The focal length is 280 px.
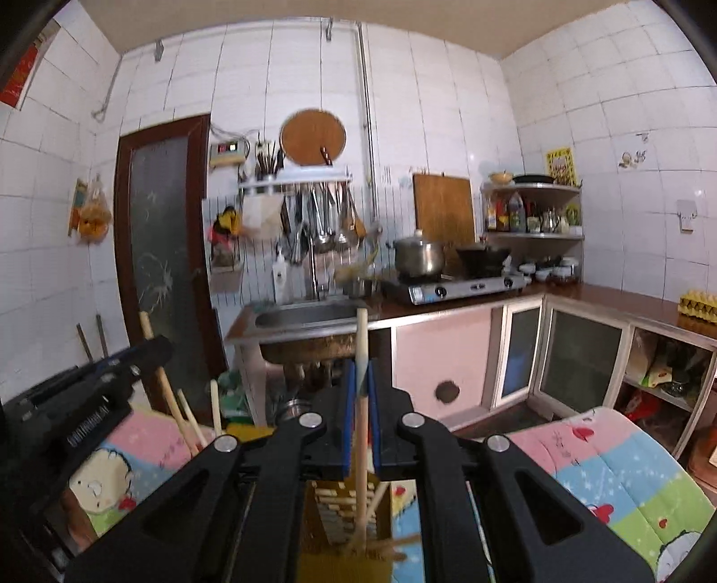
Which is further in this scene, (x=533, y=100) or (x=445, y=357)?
(x=533, y=100)

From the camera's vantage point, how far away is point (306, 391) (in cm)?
134.7

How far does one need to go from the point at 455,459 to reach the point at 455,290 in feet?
3.834

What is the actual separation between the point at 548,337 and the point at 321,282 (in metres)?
1.284

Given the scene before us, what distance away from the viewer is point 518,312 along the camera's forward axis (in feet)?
4.007

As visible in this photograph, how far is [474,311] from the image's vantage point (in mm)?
1109

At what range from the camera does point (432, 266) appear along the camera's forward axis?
4.023 feet

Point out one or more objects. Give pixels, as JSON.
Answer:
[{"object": "egg tray", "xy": [699, 305]}, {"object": "yellow utensil holder", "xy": [345, 565]}]

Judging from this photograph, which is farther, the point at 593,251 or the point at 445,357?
the point at 593,251

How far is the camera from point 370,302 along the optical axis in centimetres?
129.2

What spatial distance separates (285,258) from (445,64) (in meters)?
1.880

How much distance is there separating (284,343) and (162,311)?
0.910 m

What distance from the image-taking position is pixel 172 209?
1.226 m

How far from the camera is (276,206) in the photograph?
4.108ft

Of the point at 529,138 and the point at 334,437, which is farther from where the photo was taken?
the point at 529,138

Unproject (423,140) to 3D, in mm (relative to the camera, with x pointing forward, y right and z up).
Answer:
(1535, 408, 984)

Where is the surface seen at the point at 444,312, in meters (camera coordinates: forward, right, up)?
(1.065, 0.337, -0.071)

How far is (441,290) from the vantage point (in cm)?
114.3
